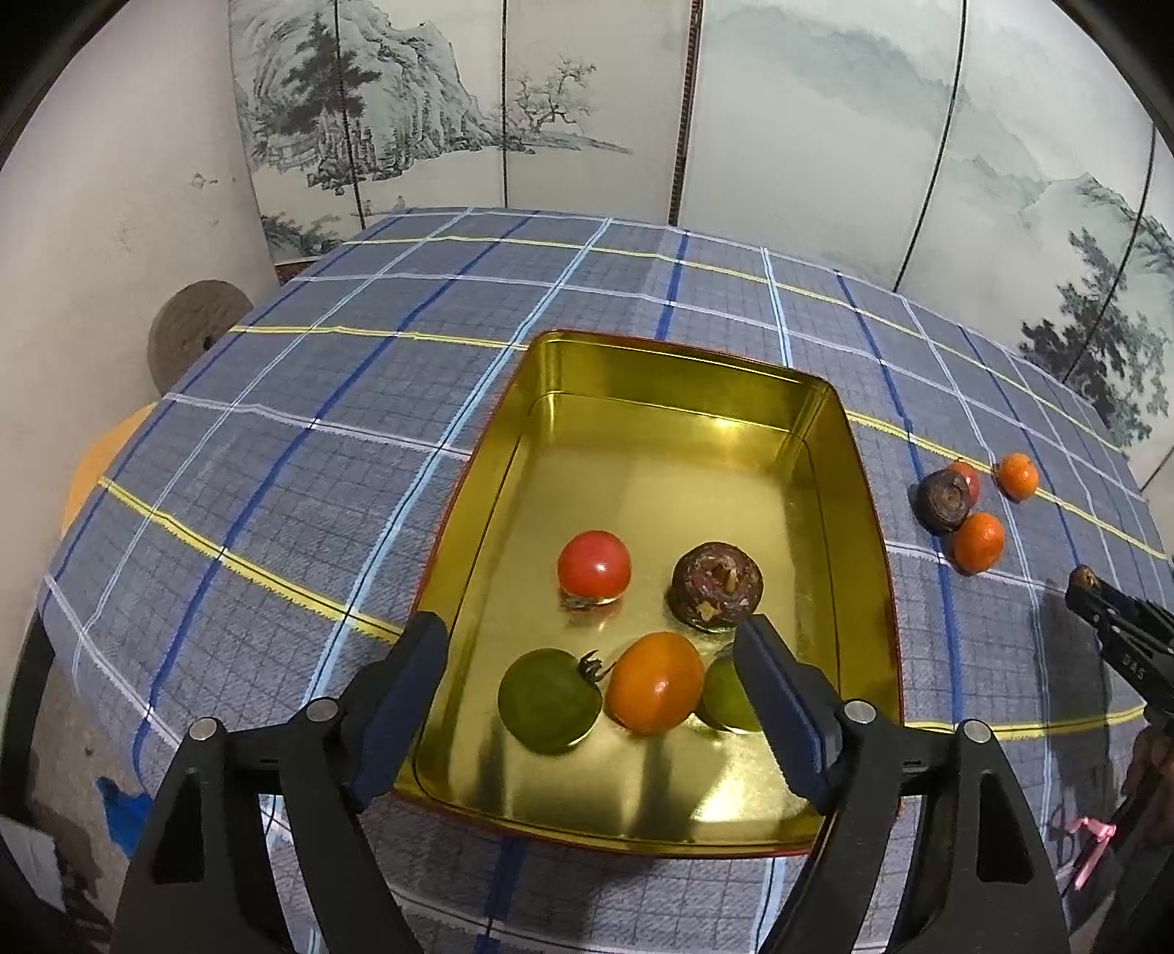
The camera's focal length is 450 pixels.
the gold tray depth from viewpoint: 25.4 cm
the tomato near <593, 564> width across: 3.0 cm
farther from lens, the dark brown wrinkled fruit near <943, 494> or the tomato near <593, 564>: the dark brown wrinkled fruit
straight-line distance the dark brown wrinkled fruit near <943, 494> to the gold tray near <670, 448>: 18.0 cm
